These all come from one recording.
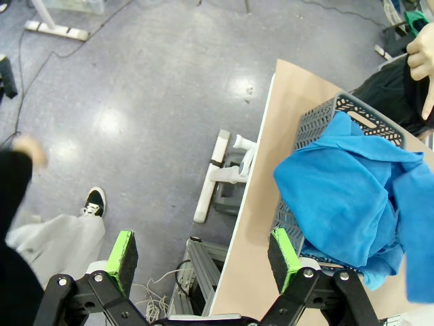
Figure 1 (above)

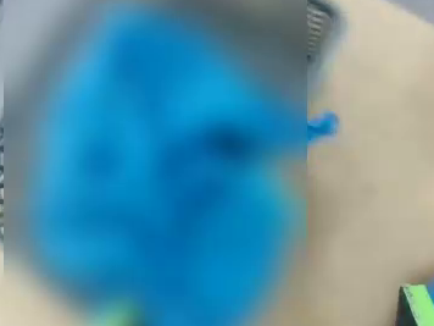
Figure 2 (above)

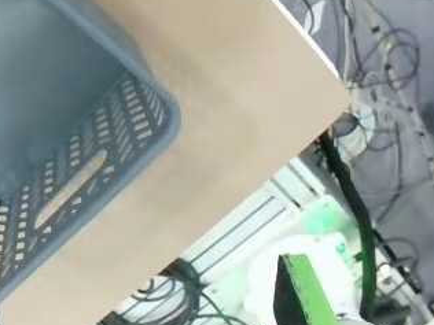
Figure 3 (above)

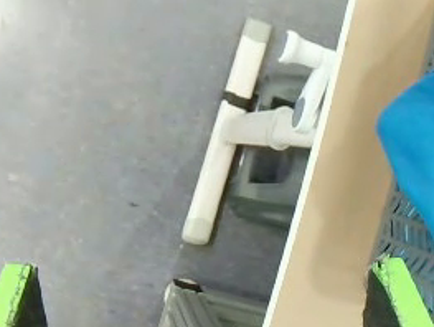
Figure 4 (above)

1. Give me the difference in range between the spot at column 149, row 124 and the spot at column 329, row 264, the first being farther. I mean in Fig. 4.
0.824 metres
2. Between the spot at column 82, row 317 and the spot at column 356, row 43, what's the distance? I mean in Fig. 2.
0.416 metres
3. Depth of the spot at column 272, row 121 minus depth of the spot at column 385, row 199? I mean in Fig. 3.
-1.329 metres
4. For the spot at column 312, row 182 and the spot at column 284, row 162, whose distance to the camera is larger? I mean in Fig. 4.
the spot at column 284, row 162
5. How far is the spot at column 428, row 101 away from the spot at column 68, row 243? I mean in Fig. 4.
1.049 metres
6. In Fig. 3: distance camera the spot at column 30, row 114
0.392 metres
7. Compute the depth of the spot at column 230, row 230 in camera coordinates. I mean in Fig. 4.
1.338 metres
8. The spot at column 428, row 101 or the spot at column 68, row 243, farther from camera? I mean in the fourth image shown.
the spot at column 68, row 243
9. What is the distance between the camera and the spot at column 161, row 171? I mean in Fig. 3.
0.452 metres
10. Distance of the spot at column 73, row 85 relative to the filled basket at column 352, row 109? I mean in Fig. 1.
1.344 metres
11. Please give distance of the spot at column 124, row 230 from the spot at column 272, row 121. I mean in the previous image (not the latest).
0.177 metres
